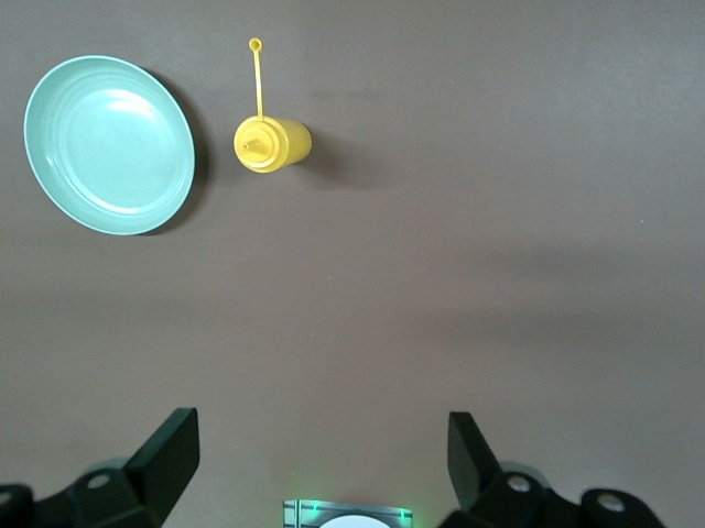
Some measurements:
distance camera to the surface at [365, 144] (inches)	19.3
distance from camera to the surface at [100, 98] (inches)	19.2
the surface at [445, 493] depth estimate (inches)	24.6
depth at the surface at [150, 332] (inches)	22.8
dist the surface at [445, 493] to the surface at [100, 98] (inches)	27.4
